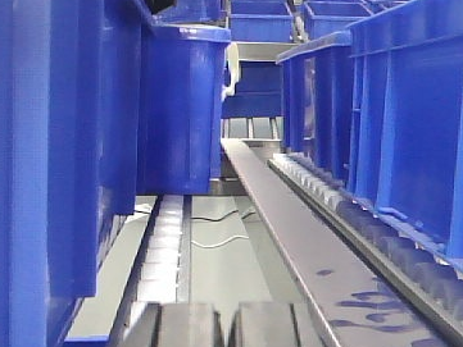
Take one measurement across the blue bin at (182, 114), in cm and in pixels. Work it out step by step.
True size ≈ 17.5 cm
Edge pixels: (179, 194), (187, 27)
Size in the image = √((187 − 179)² + (194 − 27)²) = 167 px
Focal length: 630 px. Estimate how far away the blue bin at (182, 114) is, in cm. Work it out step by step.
Depth = focal length × true size / size in the image = 630 × 17.5 / 167 = 66.0 cm
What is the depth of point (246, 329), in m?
0.097
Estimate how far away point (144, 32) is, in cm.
60.9
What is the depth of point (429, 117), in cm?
43.2
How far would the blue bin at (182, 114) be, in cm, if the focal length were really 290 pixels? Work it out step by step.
Depth = focal length × true size / size in the image = 290 × 17.5 / 167 = 30.4 cm
